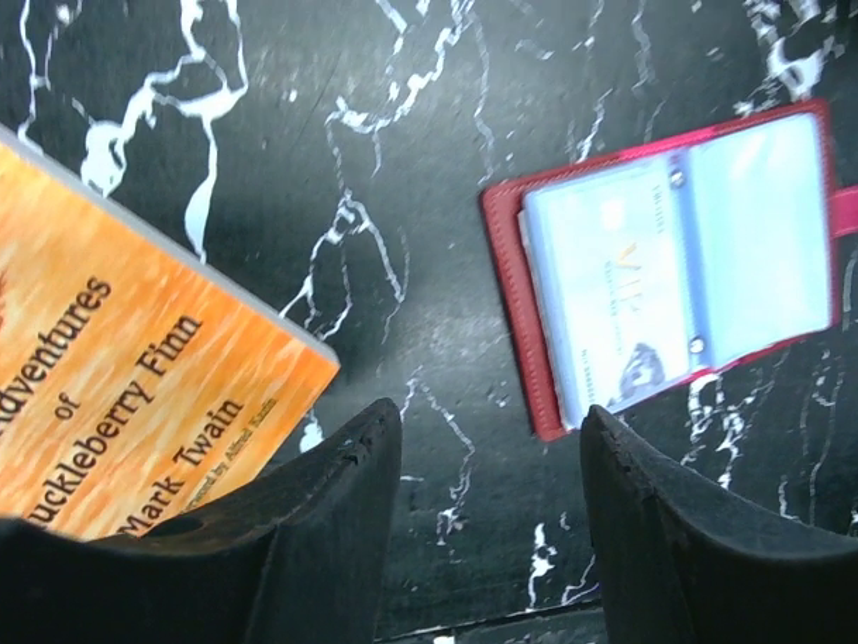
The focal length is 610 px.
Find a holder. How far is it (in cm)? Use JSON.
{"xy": [679, 281], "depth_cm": 24.5}
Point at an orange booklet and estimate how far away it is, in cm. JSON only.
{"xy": [52, 395], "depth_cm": 17.0}
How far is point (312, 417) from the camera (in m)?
0.22
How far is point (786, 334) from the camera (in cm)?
27.2
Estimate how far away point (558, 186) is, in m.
0.21
